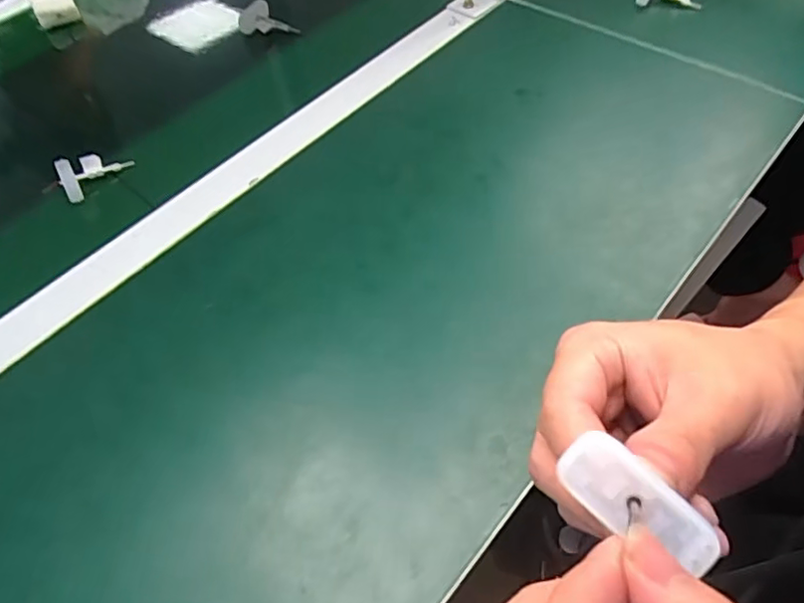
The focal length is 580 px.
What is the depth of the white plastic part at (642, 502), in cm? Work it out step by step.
Edges: (571, 444), (707, 573)
Physical size: about 5.0 cm
Size in pixels = sqrt((707 - 571)^2 + (573 - 444)^2) = 187 px
Distance = focal length * physical size / size in pixels = 580 * 5.0 / 187 = 15.5 cm
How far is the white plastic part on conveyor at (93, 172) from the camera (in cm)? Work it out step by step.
Edges: (70, 203), (132, 160)
Physical size: about 6.2 cm
Size in pixels = sqrt((132 - 70)^2 + (203 - 160)^2) = 75 px
Distance = focal length * physical size / size in pixels = 580 * 6.2 / 75 = 47.9 cm
